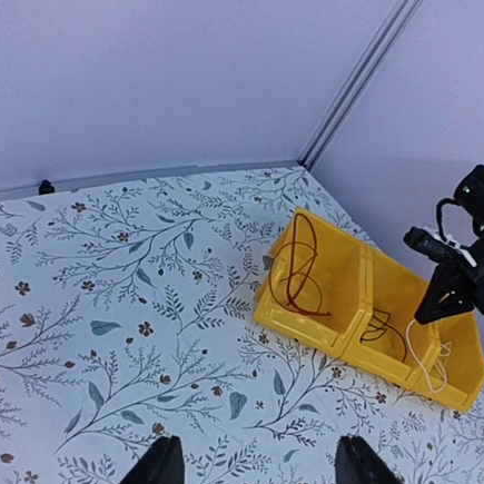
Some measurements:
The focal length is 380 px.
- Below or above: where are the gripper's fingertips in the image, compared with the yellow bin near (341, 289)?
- below
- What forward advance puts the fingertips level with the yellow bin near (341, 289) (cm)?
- 39.1 cm
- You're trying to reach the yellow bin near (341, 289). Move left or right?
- right
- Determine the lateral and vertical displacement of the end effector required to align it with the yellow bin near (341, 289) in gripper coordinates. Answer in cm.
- right by 11.2 cm; down by 17.2 cm
